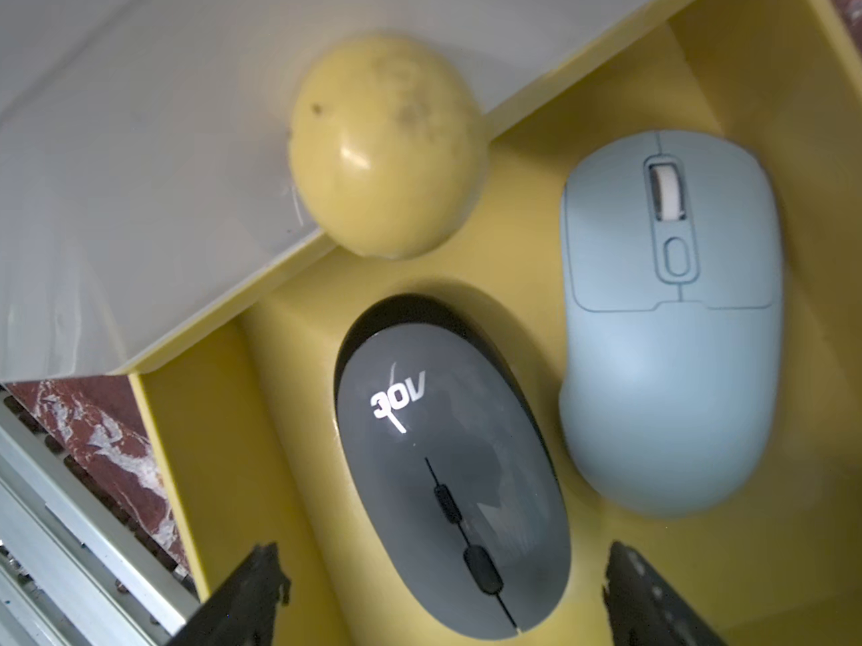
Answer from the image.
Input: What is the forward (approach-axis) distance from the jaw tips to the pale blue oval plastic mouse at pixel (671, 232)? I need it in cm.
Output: 5.5 centimeters
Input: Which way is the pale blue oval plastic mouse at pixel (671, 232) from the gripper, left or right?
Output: right
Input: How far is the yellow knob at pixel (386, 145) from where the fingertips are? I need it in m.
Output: 0.081 meters
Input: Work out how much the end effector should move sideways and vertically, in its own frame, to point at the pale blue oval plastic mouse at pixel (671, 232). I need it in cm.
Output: right: 6.1 centimeters, up: 5.2 centimeters
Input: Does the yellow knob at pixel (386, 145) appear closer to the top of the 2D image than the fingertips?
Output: yes
